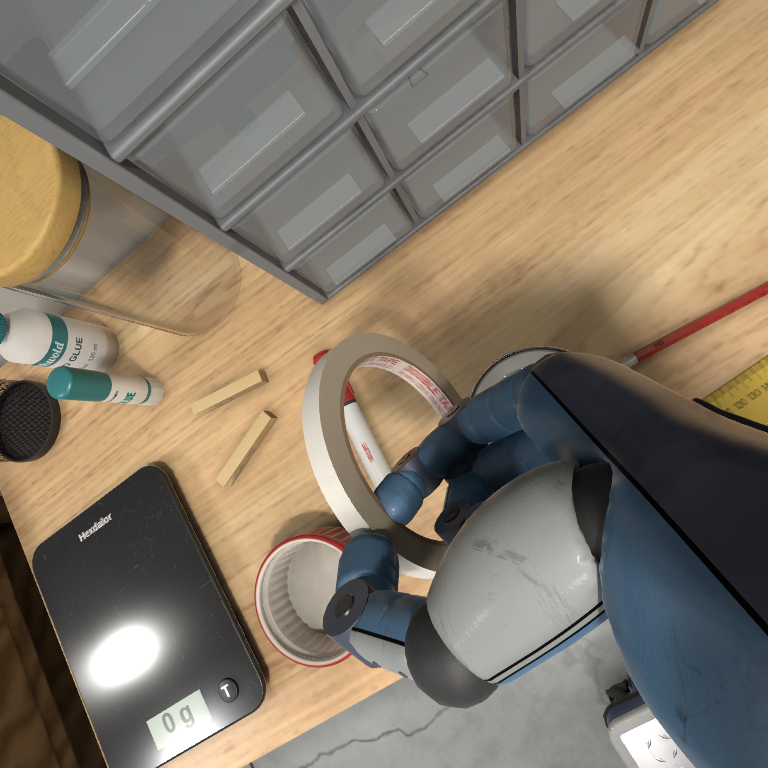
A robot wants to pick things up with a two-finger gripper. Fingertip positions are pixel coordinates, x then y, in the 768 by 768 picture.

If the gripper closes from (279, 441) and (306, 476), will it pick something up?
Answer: No

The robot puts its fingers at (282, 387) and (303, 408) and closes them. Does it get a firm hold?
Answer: No

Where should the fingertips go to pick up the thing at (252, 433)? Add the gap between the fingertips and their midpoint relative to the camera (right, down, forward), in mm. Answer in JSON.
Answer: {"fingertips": [[236, 436], [263, 460]], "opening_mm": 34, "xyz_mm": [-114, 55, 417]}

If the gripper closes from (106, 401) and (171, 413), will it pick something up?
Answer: No

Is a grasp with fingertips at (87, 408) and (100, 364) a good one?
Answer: Yes

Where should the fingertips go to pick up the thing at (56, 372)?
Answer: [[89, 415], [97, 357]]

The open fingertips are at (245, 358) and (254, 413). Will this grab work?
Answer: Yes

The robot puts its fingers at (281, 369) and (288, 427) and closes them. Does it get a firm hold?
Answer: No

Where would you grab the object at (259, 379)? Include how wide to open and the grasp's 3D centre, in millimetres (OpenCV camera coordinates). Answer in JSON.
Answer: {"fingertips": [[226, 377], [238, 411]], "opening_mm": 33, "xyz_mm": [-132, 9, 427]}

